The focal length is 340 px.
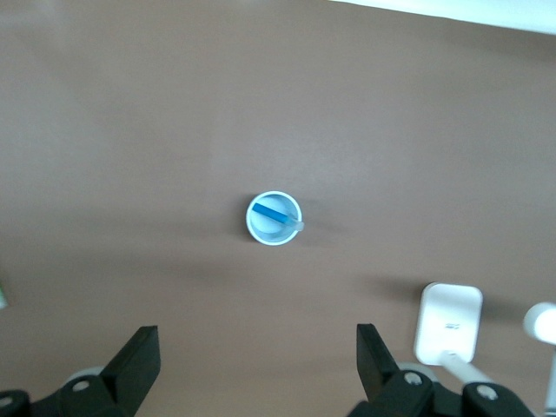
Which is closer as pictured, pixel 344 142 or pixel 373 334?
pixel 373 334

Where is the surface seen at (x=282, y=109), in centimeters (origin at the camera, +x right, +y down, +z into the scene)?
(0.5, -18.9, 62.9)

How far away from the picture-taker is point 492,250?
0.675 m

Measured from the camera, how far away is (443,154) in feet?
2.149

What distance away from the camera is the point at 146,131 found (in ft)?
2.020

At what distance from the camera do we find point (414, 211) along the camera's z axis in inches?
25.97

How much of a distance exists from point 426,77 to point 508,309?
50.0cm

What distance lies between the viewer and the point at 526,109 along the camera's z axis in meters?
0.659

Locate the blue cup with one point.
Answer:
(261, 230)

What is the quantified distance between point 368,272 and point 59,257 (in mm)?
589

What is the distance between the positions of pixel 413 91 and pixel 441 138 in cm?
10.6

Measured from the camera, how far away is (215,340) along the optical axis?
65.3 cm

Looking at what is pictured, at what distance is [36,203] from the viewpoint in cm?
61.2

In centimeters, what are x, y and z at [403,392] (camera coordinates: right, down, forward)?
(3.6, 5.4, 9.8)

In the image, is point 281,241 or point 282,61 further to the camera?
point 282,61

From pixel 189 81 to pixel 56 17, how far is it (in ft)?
0.837

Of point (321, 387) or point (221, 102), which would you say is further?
point (321, 387)

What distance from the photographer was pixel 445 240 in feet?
2.192
